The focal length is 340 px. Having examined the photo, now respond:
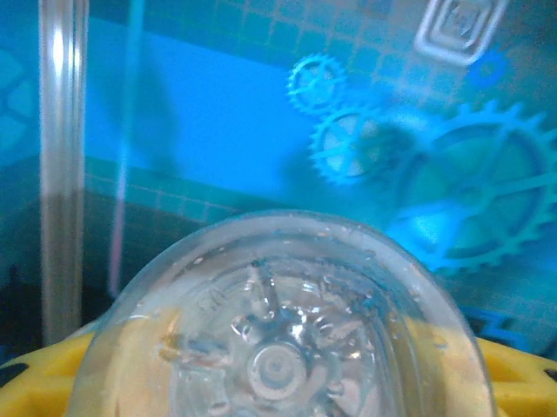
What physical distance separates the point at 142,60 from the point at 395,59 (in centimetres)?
33.9

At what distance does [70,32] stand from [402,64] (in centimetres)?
43.1

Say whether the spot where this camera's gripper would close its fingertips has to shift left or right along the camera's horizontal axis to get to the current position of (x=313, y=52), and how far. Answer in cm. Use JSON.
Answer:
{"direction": "right", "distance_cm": 4.6}

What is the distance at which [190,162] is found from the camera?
1.675 feet

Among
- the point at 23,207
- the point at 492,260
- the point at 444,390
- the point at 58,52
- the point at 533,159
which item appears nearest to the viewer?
the point at 444,390

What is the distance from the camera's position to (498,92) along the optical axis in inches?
18.13

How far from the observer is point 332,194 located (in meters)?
0.528

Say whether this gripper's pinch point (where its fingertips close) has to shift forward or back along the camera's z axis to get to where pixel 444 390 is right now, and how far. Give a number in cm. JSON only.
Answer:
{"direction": "back", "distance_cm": 3.1}

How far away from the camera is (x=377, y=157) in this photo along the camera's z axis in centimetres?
50.3

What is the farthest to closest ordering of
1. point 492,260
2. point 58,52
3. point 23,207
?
1. point 492,260
2. point 23,207
3. point 58,52

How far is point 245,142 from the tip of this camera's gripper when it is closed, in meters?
0.428

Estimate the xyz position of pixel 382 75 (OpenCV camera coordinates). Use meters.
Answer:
(0.141, -0.180, 0.456)

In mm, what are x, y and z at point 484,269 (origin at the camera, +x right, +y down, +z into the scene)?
(353, 106, 576)

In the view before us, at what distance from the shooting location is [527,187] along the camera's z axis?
51.5cm

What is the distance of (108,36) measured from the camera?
0.439m

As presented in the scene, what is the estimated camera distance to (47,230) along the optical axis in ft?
1.677

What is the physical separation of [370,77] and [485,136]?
0.192 metres

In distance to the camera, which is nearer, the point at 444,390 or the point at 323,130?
the point at 444,390

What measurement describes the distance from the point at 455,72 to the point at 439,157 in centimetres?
11.8

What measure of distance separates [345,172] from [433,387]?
1.519 feet

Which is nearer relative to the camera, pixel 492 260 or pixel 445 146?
pixel 445 146

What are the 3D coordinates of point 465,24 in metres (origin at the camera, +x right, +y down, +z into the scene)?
(0.239, -0.235, 0.428)

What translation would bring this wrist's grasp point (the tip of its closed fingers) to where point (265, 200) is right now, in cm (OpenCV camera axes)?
(-2.2, -4.7, 44.1)

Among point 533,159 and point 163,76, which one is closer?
point 163,76

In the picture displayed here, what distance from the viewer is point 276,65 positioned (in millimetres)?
454

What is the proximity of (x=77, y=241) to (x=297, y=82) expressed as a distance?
43.3 cm

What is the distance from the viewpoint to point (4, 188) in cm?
41.0
